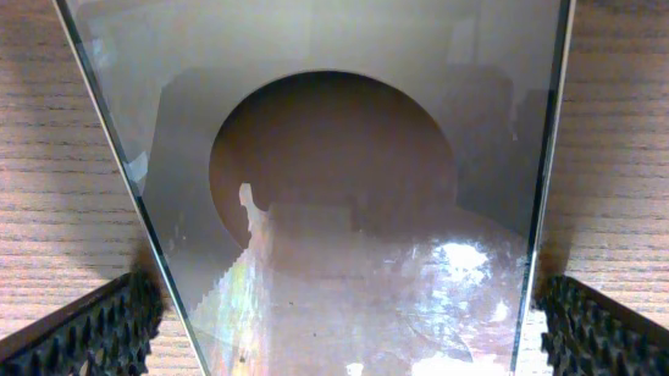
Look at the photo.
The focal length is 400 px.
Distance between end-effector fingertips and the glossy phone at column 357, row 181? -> 0.035 m
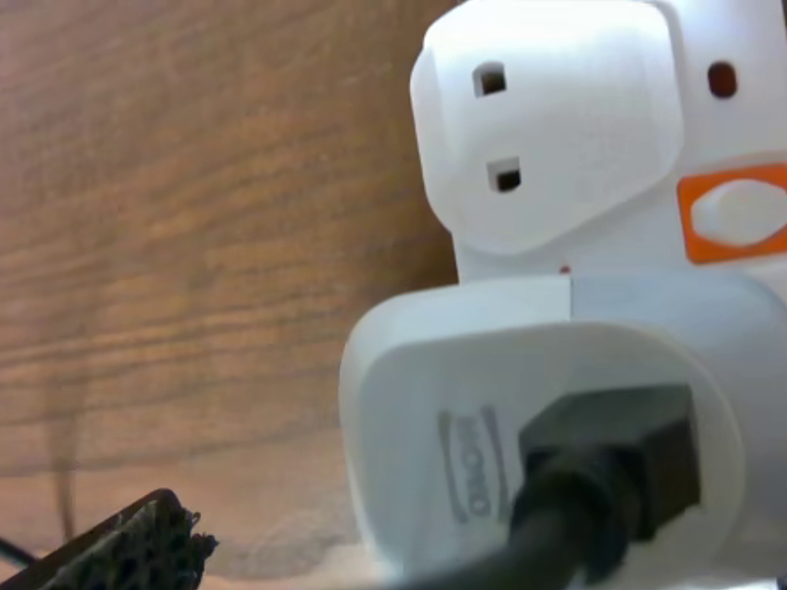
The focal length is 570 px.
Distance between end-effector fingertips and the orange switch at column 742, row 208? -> 0.073 m
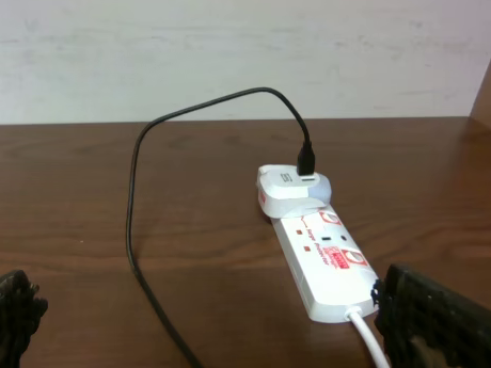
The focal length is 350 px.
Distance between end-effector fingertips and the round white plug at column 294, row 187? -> 0.262 m
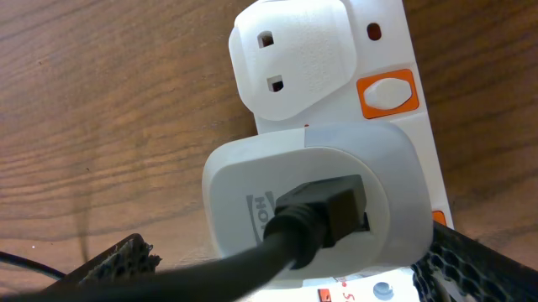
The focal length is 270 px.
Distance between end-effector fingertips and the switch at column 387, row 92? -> 0.072 m
